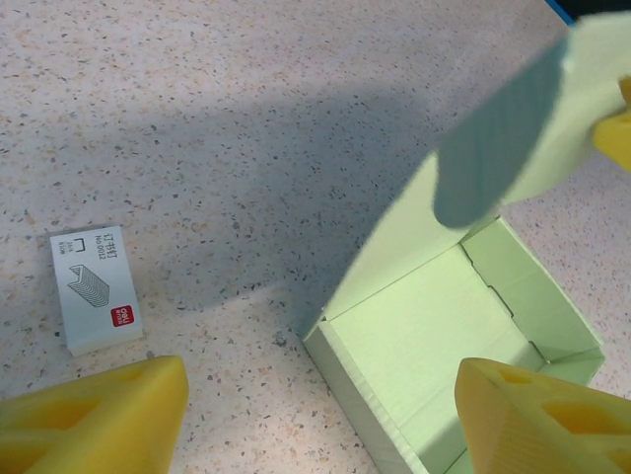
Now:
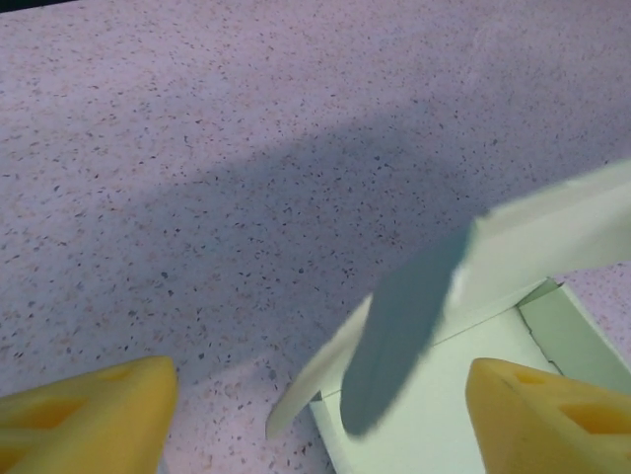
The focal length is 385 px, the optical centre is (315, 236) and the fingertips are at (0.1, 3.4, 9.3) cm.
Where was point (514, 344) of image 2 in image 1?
[459, 275]
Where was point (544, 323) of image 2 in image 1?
[484, 253]
